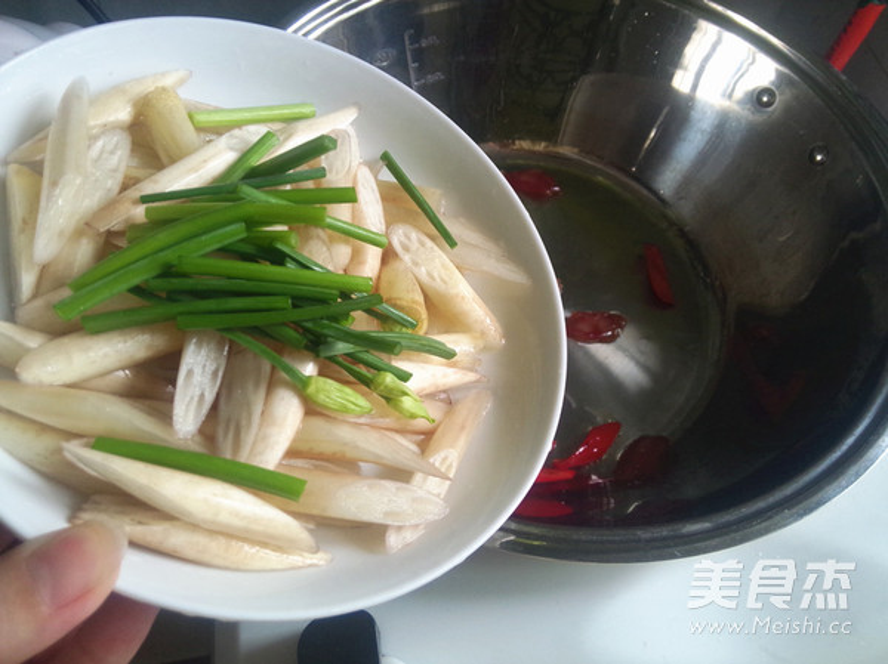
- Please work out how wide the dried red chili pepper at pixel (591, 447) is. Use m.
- 0.013 m
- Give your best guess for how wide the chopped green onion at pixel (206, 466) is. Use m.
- 0.007 m
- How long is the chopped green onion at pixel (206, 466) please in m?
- 0.068 m
